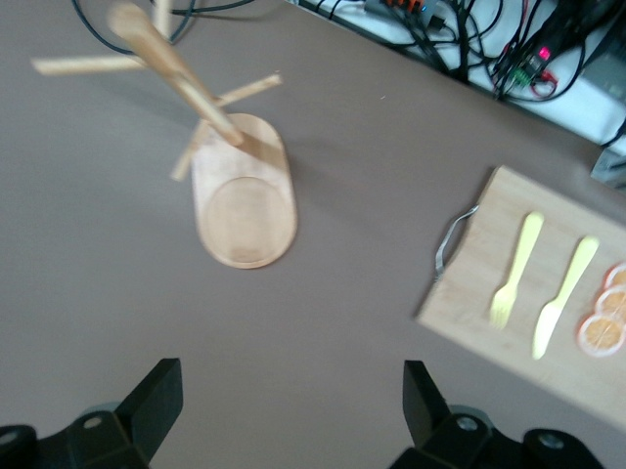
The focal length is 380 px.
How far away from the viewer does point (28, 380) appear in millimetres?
546

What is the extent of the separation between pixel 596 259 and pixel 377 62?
0.401m

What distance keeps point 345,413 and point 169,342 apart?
0.268 m

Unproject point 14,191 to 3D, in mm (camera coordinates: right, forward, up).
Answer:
(-444, 552, 69)

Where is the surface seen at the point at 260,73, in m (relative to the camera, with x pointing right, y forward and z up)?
(-0.079, 0.540, 0.236)

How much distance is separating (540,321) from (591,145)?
0.828 feet

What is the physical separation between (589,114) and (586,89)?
0.036m

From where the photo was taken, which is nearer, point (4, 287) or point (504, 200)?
point (504, 200)

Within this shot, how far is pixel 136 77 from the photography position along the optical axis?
0.548 meters

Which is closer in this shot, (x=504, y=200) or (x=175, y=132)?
(x=504, y=200)

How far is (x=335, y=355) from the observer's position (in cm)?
52.8

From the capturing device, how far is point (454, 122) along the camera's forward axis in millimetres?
526

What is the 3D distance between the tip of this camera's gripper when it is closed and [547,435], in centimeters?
9.7

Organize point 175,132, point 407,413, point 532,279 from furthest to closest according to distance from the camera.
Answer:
point 175,132, point 532,279, point 407,413

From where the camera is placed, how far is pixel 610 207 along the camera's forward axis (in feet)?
1.682

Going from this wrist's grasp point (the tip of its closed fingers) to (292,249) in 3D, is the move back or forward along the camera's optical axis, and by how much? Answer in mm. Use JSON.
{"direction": "forward", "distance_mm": 369}

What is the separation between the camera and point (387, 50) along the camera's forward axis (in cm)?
53.2

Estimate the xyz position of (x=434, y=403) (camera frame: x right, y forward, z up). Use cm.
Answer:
(3.7, 11.9, -5.2)

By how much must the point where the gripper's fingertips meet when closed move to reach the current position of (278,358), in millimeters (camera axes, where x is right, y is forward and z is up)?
(-43, 367, -106)

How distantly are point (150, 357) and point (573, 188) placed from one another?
638mm

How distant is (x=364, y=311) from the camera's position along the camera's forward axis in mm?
528

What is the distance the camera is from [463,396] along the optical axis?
520 millimetres

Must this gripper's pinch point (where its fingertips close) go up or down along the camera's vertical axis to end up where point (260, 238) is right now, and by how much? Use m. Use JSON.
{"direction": "up", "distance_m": 0.062}

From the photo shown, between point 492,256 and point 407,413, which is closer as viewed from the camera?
point 407,413

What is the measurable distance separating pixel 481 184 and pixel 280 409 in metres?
0.422

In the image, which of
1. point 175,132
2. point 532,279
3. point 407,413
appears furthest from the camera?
point 175,132

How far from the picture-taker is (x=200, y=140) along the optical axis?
1.744ft
